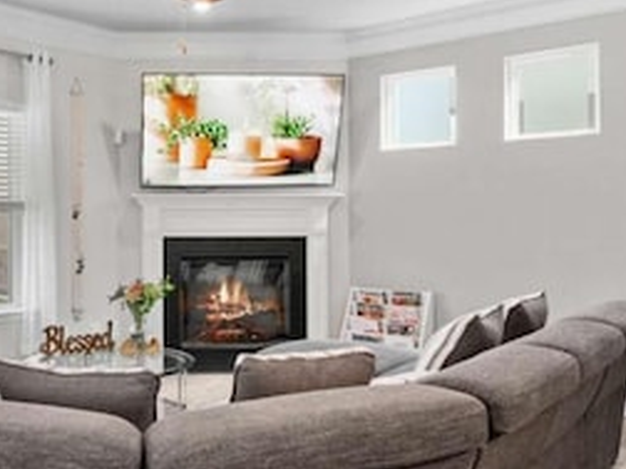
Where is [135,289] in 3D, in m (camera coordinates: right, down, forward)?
(-1.02, 0.31, 4.33)

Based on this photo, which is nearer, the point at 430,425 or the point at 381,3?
the point at 430,425

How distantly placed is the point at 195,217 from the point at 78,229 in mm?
942

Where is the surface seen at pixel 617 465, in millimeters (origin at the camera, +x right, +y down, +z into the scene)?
(1505, 1175, 4384)

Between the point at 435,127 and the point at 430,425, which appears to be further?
the point at 435,127

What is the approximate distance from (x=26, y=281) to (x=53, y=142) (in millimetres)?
1068

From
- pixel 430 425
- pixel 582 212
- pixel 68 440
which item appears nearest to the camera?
pixel 68 440

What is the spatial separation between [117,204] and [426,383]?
4.19m

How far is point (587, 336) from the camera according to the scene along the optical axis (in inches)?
123

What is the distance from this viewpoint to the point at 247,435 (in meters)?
1.78

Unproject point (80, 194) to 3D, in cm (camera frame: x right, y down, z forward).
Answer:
(-178, -30, 570)

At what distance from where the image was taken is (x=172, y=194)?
19.8ft

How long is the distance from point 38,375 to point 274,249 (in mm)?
4274

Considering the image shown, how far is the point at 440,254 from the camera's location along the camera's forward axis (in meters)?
6.05

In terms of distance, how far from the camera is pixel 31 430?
5.54 ft

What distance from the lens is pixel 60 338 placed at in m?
4.34

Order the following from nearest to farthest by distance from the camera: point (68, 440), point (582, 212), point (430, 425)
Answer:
point (68, 440) → point (430, 425) → point (582, 212)

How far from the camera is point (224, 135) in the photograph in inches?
234

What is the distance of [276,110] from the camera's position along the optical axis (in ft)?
19.8

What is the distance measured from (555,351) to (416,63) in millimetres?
3755

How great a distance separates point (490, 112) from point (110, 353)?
10.6ft

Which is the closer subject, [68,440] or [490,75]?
[68,440]

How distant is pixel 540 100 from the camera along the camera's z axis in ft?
18.9
